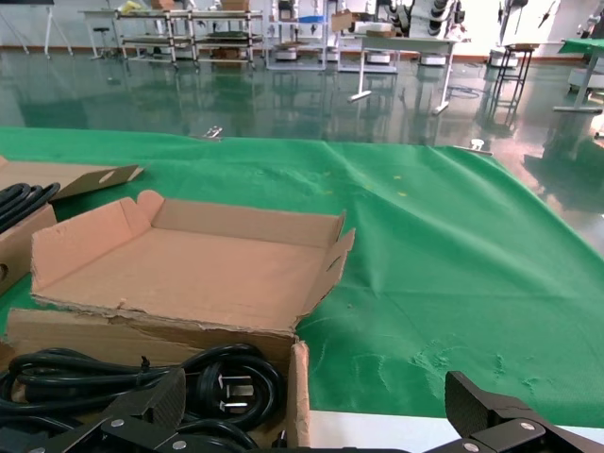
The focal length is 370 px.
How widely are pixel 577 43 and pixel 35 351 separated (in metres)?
4.00

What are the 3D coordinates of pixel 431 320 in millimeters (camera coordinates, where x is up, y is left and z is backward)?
(-83, -115, -332)

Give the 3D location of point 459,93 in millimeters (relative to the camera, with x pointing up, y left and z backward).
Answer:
(1356, -1569, -3711)

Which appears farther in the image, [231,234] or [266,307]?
[231,234]

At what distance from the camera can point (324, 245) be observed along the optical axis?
418 mm

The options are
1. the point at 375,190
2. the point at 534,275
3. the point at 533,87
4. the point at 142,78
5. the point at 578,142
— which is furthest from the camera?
the point at 142,78

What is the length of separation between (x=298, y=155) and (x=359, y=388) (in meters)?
0.46

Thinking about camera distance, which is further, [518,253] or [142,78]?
[142,78]

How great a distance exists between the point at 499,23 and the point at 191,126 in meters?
3.19

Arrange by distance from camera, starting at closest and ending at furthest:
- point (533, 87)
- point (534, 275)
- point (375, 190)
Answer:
point (534, 275) → point (375, 190) → point (533, 87)

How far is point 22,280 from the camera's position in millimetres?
372

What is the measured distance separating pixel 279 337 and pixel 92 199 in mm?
398

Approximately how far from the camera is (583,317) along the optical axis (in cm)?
33.4

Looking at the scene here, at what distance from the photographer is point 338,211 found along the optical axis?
0.49 m

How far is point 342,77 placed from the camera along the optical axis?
13.974 ft

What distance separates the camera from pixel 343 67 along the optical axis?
4389mm

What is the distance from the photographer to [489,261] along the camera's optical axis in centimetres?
40.3

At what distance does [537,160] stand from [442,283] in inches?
102.53

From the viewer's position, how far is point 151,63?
5.01 metres

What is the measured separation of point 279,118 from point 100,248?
9.744 feet

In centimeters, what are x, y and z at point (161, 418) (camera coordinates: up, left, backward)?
(-6.2, 4.6, -12.0)

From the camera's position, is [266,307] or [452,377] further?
[266,307]

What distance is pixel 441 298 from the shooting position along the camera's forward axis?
356mm
